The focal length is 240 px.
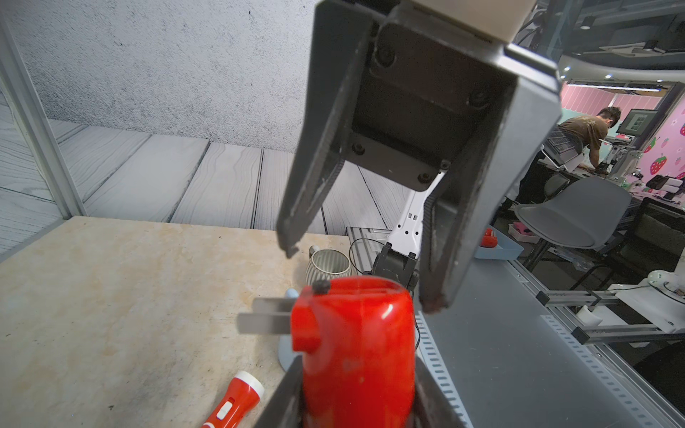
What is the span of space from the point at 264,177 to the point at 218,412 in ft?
1.668

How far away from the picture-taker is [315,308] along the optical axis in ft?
0.226

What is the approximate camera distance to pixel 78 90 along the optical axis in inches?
19.94

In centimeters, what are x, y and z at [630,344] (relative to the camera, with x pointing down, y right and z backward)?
(27.0, 69.1, -58.8)

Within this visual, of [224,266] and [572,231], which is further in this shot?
[572,231]

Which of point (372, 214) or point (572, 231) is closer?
point (372, 214)

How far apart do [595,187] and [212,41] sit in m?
1.707

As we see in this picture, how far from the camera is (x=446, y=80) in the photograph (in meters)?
0.096

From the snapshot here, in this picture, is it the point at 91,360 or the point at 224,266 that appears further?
the point at 224,266

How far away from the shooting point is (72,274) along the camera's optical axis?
17.64 inches

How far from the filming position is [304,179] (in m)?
0.080

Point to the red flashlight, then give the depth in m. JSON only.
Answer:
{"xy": [235, 402], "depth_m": 0.301}

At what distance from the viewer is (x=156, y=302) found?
0.433 meters

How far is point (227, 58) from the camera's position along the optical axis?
528 mm

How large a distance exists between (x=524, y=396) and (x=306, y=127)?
0.565 m

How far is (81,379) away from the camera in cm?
32.2

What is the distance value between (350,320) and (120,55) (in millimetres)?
731

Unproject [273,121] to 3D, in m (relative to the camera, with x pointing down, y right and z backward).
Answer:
(-0.249, -0.196, -0.607)
